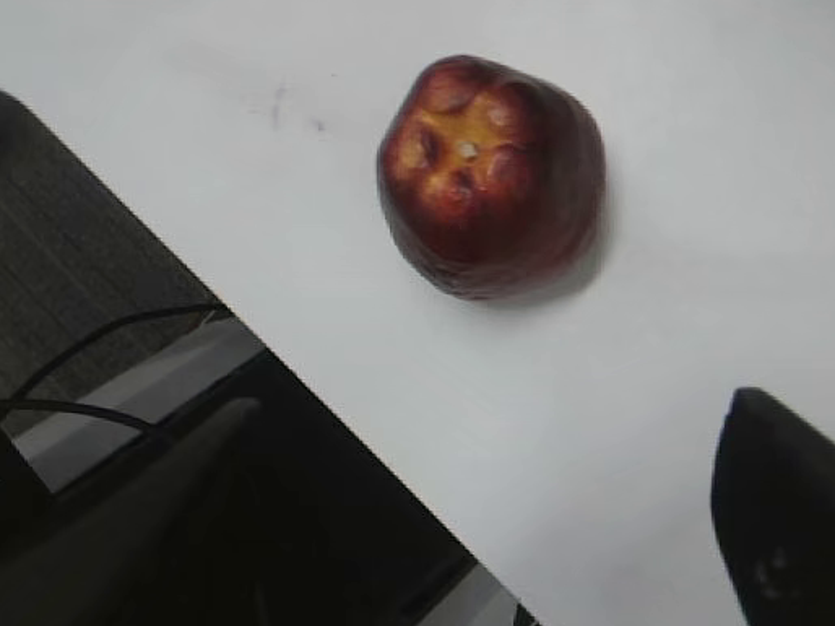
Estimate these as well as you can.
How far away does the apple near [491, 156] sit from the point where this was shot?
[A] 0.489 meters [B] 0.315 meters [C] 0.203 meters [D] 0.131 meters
C
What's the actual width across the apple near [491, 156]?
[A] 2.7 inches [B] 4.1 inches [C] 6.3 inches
A
